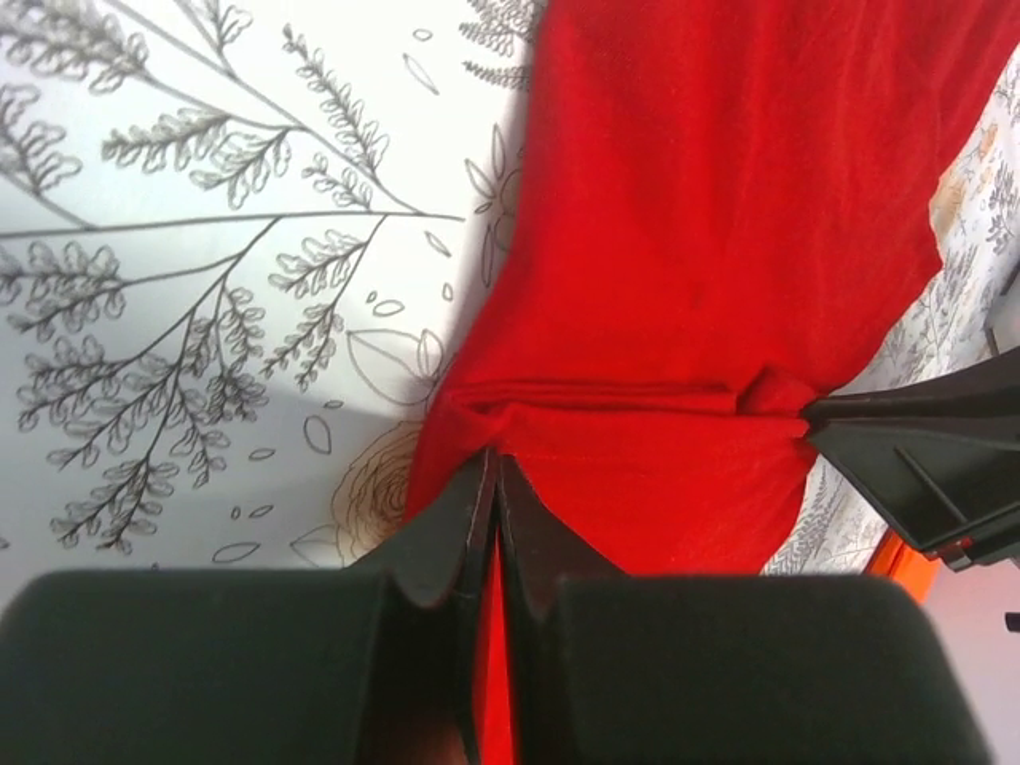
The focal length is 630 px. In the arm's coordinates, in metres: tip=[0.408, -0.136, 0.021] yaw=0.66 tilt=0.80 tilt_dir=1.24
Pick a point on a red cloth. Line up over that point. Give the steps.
Red cloth: at (724, 243)
Going straight down, the gripper lands at: (479, 455)
Error right in the picture ≈ 0.084 m
Error up in the picture ≈ 0.040 m
Picture right, in the arm's axes = (cos(yaw), sin(yaw)) = (cos(0.66), sin(0.66)) = (0.790, 0.613)
Picture up, in the arm's axes = (-sin(yaw), cos(yaw)) = (-0.613, 0.790)
Move = error right × picture right + error up × picture up = 0.084 × (0.790, 0.613) + 0.040 × (-0.613, 0.790) = (0.042, 0.083) m
New position = tip + move = (0.408, -0.136) + (0.042, 0.083) = (0.450, -0.053) m
Distance to move = √(0.042² + 0.083²) = 0.093 m
Lined up before the move (within 0.02 m)? 0.093 ≥ 0.02, so no
